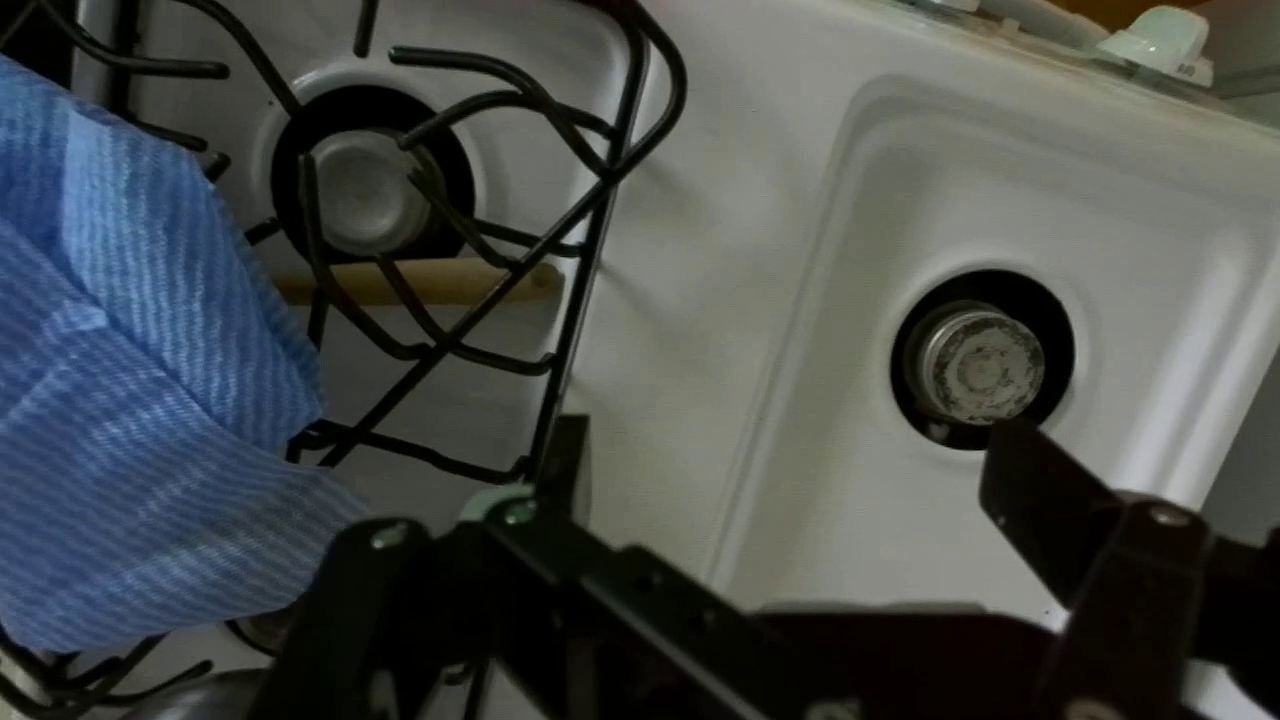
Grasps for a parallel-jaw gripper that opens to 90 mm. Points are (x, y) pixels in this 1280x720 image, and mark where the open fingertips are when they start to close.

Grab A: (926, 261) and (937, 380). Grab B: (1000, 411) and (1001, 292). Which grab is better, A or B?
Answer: B

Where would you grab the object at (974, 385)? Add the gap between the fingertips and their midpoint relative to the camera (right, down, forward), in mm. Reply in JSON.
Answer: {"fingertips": [[929, 432], [1015, 297]], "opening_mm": 84, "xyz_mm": [175, 2, 394]}

